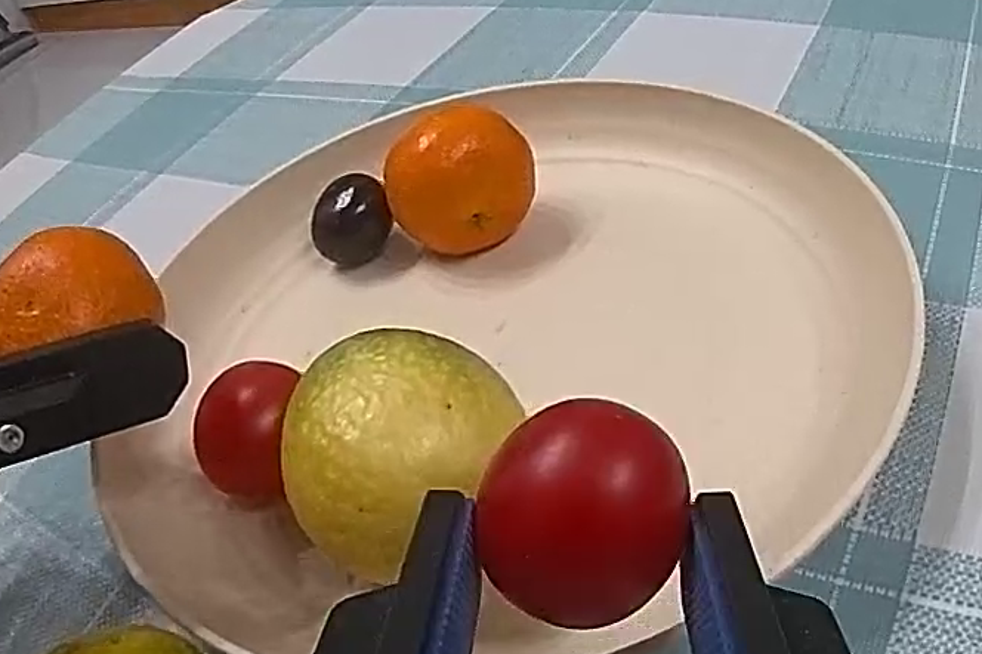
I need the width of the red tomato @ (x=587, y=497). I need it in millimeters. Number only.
27
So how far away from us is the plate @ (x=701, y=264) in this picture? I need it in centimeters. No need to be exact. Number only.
24
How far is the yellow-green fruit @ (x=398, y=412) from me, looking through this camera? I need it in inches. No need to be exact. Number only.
6
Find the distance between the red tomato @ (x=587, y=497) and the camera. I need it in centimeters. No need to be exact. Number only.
11
